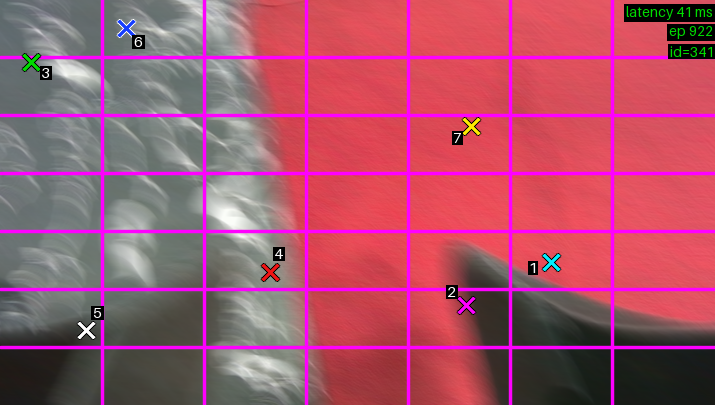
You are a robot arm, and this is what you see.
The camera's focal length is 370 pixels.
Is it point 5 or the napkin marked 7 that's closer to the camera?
point 5
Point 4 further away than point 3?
nope
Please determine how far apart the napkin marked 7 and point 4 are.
15.5 centimetres
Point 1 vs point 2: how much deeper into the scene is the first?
6.6 centimetres
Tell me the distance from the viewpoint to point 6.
24.2 centimetres
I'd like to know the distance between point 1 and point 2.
9.5 centimetres
